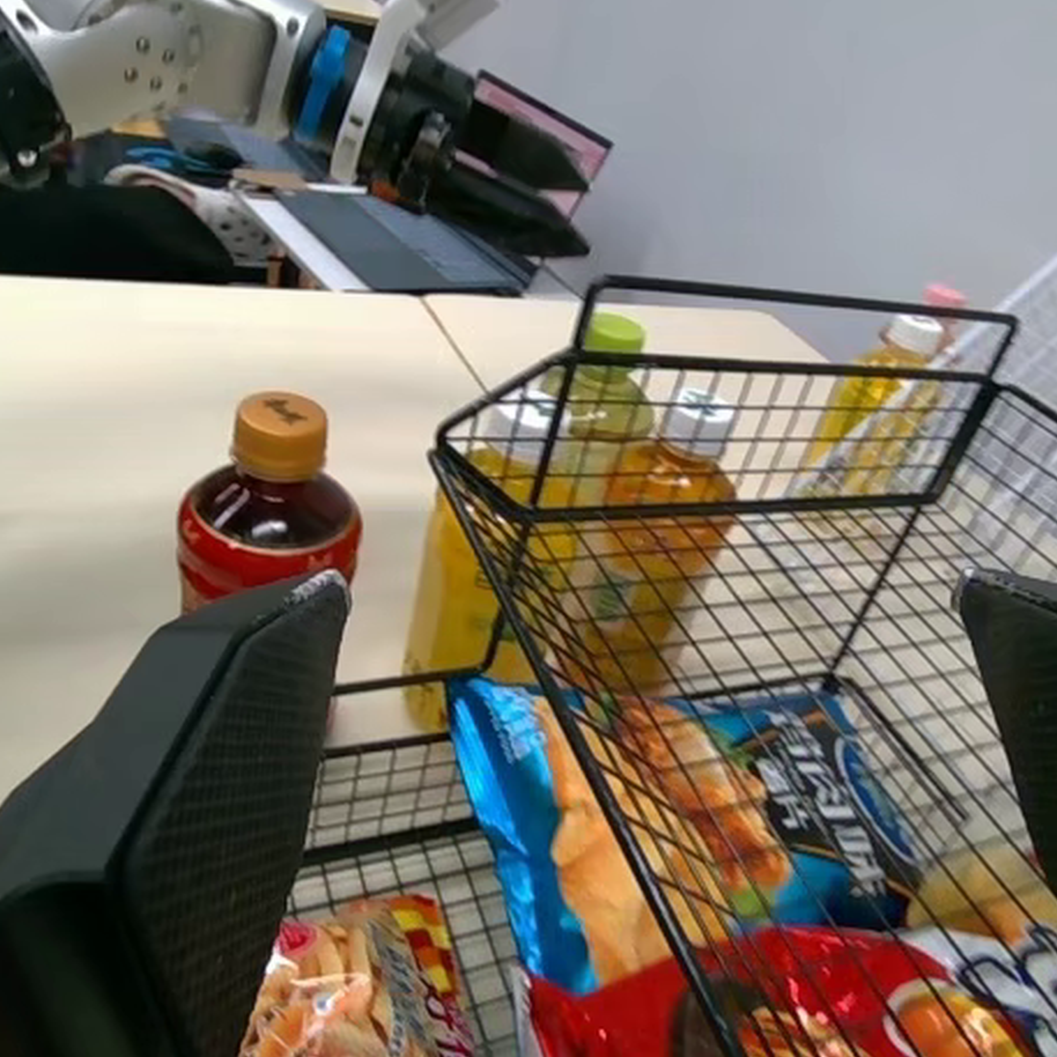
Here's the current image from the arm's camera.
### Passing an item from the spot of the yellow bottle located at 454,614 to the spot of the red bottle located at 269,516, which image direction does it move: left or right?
left

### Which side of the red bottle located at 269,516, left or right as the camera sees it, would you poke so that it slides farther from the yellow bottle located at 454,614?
right

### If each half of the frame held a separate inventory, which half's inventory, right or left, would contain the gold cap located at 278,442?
left

